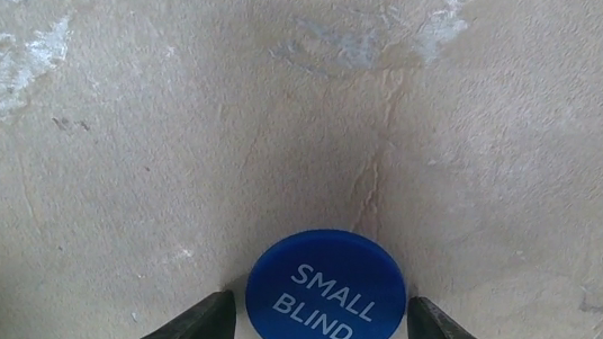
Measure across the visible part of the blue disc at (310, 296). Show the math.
Real span ≈ 4.8 cm
Endpoints: (245, 296), (405, 296)
Span in the image = 405 − 245 = 160 px
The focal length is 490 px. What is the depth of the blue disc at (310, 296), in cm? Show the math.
Depth = focal length × real span / span in the image = 490 × 4.8 / 160 = 14.7 cm
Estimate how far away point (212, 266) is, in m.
0.145
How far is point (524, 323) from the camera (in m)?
0.159
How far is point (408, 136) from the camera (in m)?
0.127
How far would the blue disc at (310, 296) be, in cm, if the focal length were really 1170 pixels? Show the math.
Depth = focal length × real span / span in the image = 1170 × 4.8 / 160 = 35.1 cm
